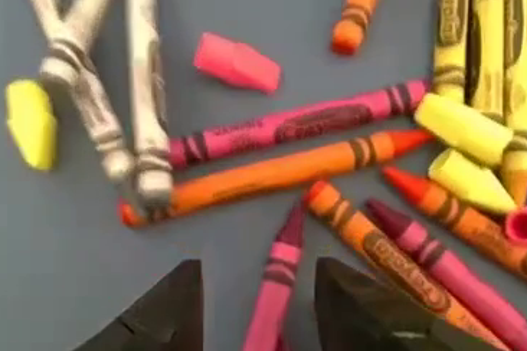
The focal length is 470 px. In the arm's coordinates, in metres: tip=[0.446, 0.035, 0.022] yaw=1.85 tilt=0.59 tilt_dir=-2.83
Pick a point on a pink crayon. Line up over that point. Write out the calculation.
Pink crayon: at (261, 331)
Where the gripper would land: (252, 292)
Error right in the image ≈ 0.002 m
Error up in the image ≈ -0.011 m
Image right, in the arm's axes = (cos(yaw), sin(yaw)) = (cos(1.85), sin(1.85)) = (-0.276, 0.961)
Image up, in the arm's axes = (-sin(yaw), cos(yaw)) = (-0.961, -0.276)
Move = error right × image right + error up × image up = 0.002 × (-0.276, 0.961) + (-0.011) × (-0.961, -0.276) = (0.010, 0.005) m
Goal = tip + move = (0.446, 0.035) + (0.010, 0.005) = (0.456, 0.040) m
Distance to move = √(0.010² + 0.005²) = 0.011 m
Lined up to begin with (within 0.02 m)? 0.011 < 0.02, so yes
